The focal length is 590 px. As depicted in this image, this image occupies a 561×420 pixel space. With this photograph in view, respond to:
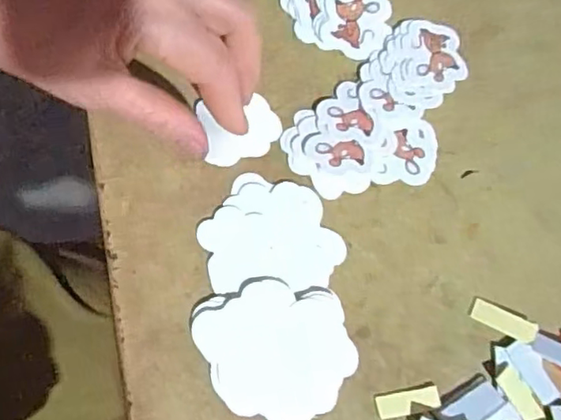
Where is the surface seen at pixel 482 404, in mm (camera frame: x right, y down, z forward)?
(87, 85, 282)

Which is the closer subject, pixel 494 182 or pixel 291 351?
pixel 291 351

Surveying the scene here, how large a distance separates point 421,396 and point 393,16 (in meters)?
0.193

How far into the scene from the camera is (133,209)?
278mm

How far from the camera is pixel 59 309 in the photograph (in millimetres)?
370

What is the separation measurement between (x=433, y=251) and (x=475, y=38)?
12.3 cm

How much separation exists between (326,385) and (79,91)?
0.170 meters

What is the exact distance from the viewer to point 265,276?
28.0 cm

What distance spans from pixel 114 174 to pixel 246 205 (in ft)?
0.217

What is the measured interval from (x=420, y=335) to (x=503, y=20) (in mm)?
181

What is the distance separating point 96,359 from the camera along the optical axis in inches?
14.57

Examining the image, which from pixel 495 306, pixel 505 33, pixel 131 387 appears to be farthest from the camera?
pixel 505 33

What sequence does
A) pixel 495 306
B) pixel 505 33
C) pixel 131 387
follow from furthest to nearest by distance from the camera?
pixel 505 33, pixel 495 306, pixel 131 387

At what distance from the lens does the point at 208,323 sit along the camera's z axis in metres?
0.269

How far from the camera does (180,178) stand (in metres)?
0.286

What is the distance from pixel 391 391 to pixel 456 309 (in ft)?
0.166

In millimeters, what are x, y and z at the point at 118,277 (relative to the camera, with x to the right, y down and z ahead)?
(-76, 32, 271)

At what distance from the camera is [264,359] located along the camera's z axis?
10.71 inches

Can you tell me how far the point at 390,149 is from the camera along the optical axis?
307 millimetres

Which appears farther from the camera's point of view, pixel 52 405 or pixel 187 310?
pixel 52 405

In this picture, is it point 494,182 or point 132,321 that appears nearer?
point 132,321

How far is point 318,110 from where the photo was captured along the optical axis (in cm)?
30.5

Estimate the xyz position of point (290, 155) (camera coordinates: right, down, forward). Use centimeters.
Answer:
(0.4, -2.7, 29.9)
